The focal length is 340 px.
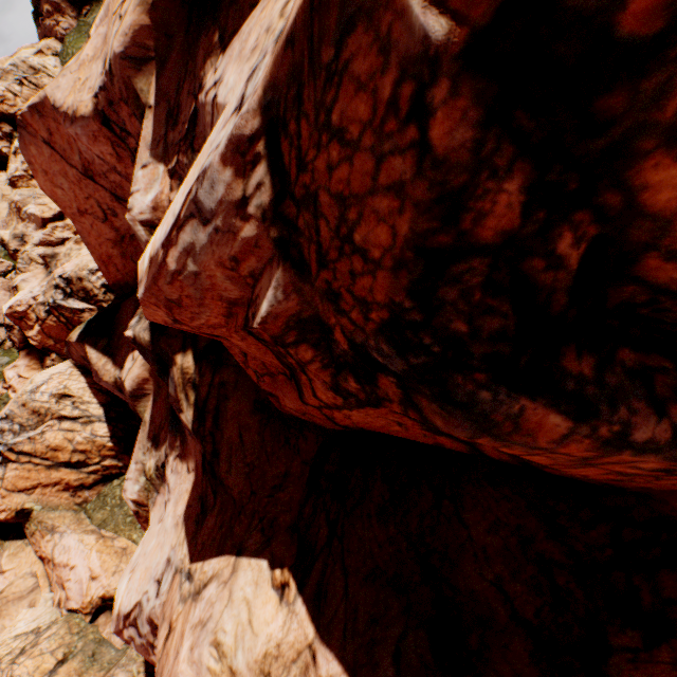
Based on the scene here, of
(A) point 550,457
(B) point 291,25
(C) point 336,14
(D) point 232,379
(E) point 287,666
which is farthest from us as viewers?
(D) point 232,379

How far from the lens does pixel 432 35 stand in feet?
8.41

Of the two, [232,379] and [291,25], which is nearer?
[291,25]

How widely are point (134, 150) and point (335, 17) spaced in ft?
53.7

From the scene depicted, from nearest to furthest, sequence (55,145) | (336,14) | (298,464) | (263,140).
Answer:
(336,14)
(263,140)
(298,464)
(55,145)

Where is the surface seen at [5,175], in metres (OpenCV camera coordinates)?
(-41.80, -20.53, 42.53)

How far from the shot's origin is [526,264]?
11.6 ft

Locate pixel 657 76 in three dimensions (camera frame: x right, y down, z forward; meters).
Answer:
(2.08, -1.71, 2.21)

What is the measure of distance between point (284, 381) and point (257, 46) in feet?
24.4

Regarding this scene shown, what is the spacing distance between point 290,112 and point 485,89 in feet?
9.10

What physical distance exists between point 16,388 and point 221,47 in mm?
36245

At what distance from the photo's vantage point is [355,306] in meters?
4.73

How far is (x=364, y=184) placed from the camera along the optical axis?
3598 millimetres

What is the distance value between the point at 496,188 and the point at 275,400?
9054mm

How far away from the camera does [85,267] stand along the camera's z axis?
29047 millimetres

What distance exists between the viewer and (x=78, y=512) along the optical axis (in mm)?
25766

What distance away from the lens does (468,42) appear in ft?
8.02

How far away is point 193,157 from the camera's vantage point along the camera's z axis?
1095 cm

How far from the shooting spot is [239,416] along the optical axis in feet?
40.2

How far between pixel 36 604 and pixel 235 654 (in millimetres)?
24868

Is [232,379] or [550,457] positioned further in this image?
[232,379]

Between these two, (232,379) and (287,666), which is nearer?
(287,666)

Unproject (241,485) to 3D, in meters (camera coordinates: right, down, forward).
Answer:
(-3.16, 4.78, 11.05)
